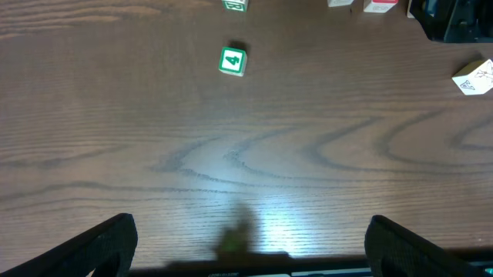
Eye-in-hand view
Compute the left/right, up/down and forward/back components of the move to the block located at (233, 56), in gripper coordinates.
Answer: left by 0.018 meters, up by 0.026 meters, forward by 0.259 meters
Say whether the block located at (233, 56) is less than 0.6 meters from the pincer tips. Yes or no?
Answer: yes
